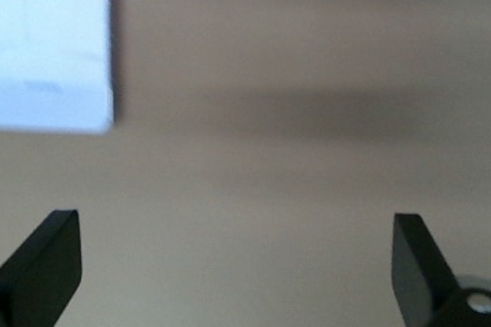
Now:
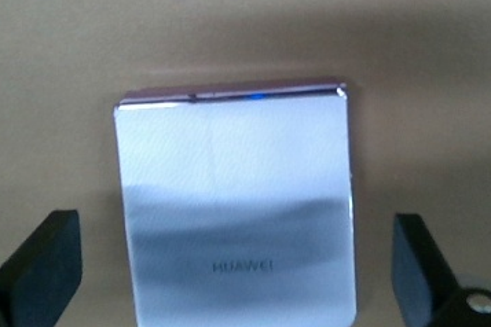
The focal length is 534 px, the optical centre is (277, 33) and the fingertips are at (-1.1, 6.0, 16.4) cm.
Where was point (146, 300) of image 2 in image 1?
out of view
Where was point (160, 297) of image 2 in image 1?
[0, 102]
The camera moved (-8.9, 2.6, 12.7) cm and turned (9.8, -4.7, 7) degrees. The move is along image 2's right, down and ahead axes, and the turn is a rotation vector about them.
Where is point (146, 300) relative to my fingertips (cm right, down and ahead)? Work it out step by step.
In image 1: out of view, so can't triangulate
Depth: about 17.4 cm
Right of the camera = (x - centre x) * depth / focal length = (146 - 277) * 17.4 / 534 = -4.3 cm
Down from the camera = (y - centre y) * depth / focal length = (300 - 33) * 17.4 / 534 = 8.7 cm
Offset = (right, down, depth) - fingertips = (-4.3, 8.7, 17.4) - (-1.1, 6.0, 16.4) = (-3.2, 2.7, 1.0) cm
Between the fingers? no
